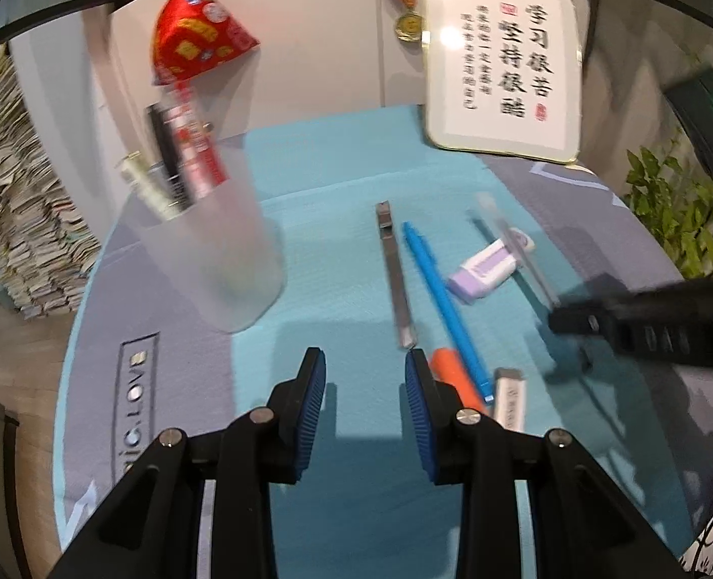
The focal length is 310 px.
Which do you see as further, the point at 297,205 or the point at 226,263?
the point at 297,205

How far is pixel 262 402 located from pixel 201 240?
0.305 feet

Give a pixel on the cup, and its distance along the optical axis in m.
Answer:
[212, 253], 0.141 m

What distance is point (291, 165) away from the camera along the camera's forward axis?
0.31m

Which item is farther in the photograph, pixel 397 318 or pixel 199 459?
pixel 397 318

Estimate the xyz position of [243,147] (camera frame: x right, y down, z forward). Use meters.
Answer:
(-0.147, -0.181, 0.349)

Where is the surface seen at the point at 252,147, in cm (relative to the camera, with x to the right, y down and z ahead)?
(-13.2, -17.7, 34.5)

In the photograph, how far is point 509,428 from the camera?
0.13 meters

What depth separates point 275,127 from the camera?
0.38 m

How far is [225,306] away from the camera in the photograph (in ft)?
0.56

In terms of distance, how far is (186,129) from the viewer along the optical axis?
0.468 feet

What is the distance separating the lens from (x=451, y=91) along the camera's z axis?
27.0 cm

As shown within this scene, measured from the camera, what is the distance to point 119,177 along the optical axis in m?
0.49

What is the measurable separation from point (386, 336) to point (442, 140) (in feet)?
0.77

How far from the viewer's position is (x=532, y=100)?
256mm

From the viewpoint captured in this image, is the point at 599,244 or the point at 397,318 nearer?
the point at 397,318

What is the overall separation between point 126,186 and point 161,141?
1.858 feet

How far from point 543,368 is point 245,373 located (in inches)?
7.01
